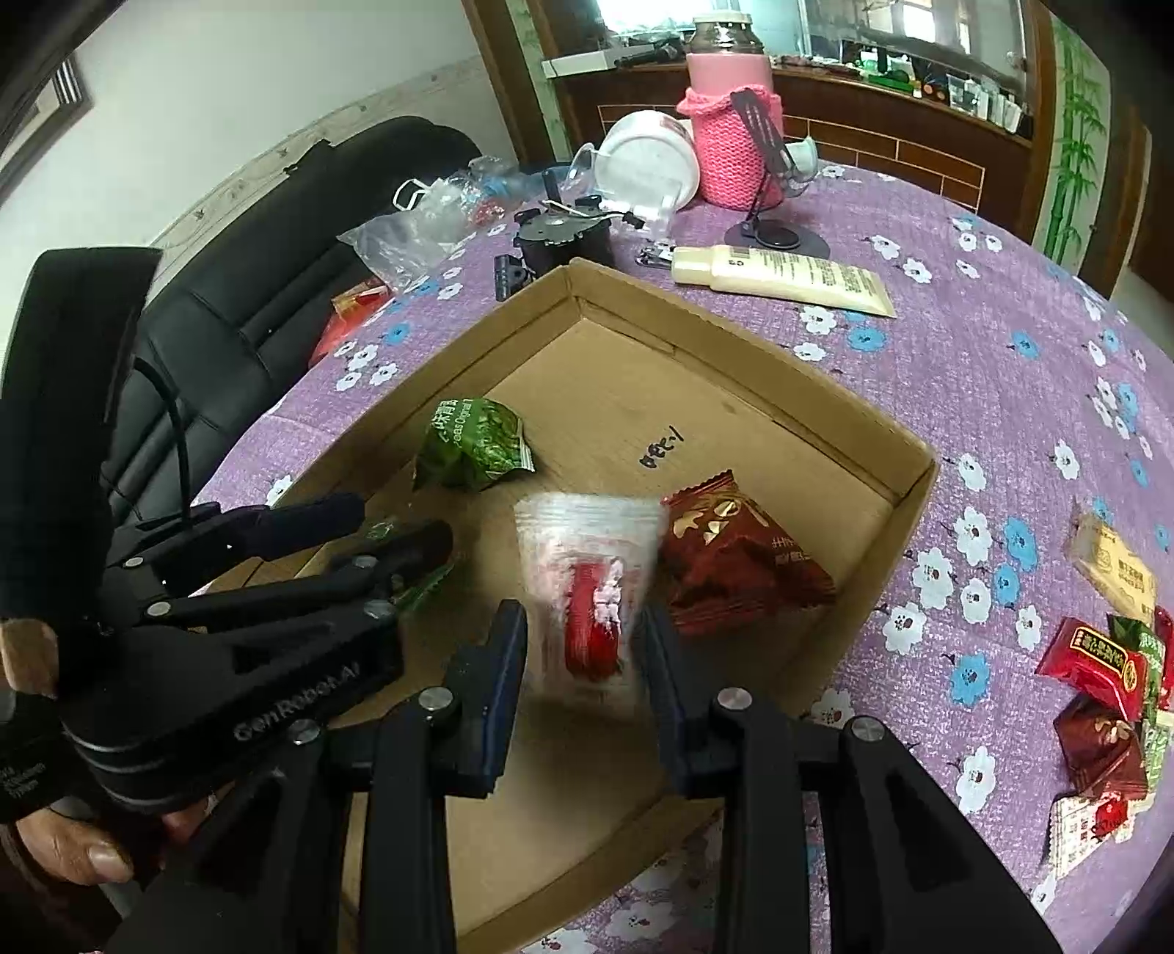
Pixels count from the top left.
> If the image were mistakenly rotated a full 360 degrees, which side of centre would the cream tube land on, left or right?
right
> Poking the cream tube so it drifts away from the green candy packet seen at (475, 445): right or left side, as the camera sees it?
left
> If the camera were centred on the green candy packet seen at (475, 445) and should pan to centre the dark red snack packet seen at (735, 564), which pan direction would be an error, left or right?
left
